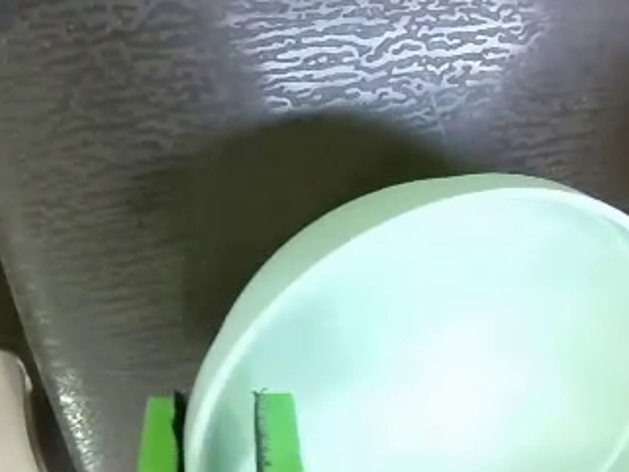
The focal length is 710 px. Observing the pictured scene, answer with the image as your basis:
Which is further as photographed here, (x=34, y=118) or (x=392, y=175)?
(x=392, y=175)

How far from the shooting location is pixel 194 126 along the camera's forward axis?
0.157m

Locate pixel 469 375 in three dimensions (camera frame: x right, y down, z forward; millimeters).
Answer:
(40, 36, 180)

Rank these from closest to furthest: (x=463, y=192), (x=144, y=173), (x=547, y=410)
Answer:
(x=463, y=192) → (x=144, y=173) → (x=547, y=410)

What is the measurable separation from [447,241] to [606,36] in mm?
74

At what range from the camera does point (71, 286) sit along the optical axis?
163 mm

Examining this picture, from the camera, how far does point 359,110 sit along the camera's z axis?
0.165 m

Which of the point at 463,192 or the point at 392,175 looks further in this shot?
the point at 392,175

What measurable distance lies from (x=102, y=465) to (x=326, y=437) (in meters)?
0.062

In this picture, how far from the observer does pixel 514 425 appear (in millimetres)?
186

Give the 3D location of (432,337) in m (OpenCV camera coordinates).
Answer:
(0.029, 0.025, 0.173)

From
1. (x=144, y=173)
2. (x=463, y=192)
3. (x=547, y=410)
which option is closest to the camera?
(x=463, y=192)

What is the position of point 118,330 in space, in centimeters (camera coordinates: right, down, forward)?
(-4.8, 2.3, 17.0)

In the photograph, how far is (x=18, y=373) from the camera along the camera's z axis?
0.549 ft

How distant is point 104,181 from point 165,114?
0.82 inches

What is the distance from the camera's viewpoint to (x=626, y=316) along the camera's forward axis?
0.557 feet

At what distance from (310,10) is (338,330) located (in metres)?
0.073

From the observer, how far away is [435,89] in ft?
0.549

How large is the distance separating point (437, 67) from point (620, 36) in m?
0.055

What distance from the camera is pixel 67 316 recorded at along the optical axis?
6.51 inches

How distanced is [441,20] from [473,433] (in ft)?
0.355

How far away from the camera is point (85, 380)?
0.172 m
